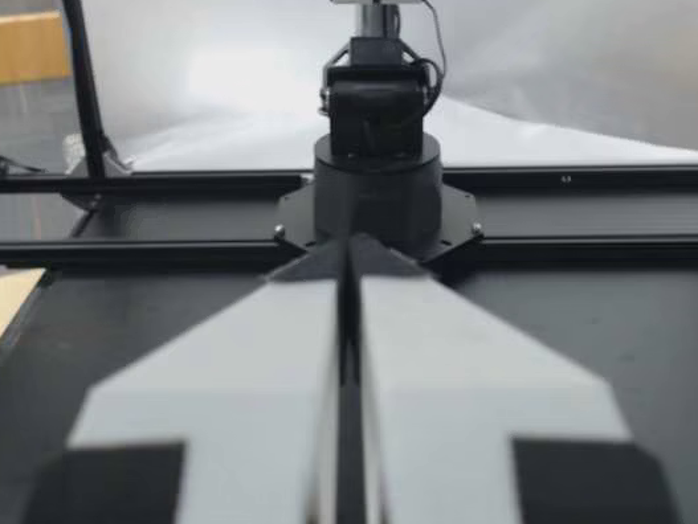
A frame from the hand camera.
1. Is point (660,138) farther from the camera than point (693,294), or is it the other way around?
Point (660,138).
2. Is point (641,119) farther from the camera than point (617,188), or is it the other way around?
Point (641,119).
3. How far away does point (668,62) sit from the point where this was shot?
Approximately 38.8 in.
